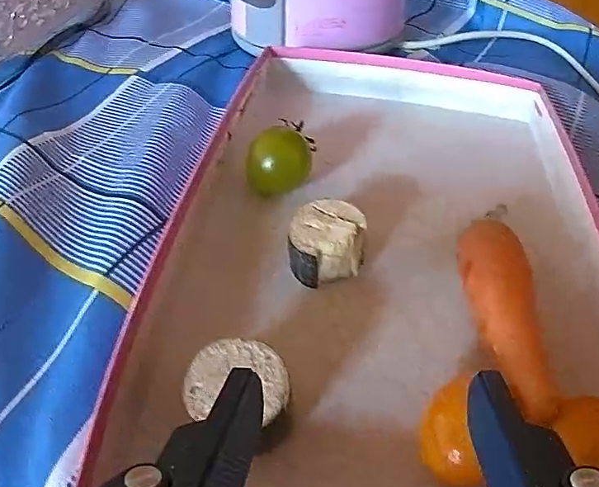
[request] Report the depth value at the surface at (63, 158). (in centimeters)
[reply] 28.7 cm
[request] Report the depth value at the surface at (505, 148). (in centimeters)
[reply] 29.3 cm
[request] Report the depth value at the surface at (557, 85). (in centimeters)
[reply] 33.2 cm
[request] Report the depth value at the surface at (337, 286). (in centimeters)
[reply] 21.7 cm
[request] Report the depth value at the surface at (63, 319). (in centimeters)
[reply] 20.1 cm
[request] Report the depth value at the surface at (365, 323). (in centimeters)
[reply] 20.4 cm
